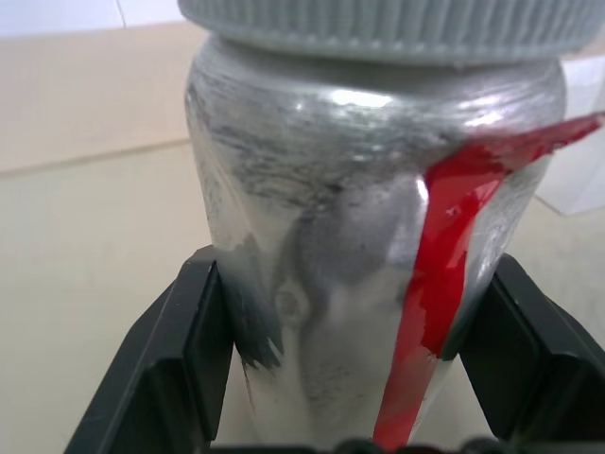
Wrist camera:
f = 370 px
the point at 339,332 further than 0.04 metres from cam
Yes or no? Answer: yes
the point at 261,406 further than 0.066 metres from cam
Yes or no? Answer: yes
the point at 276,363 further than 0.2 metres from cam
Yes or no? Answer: no
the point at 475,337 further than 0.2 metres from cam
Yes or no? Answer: no
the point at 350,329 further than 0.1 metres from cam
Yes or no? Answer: no
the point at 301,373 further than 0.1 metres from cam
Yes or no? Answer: no
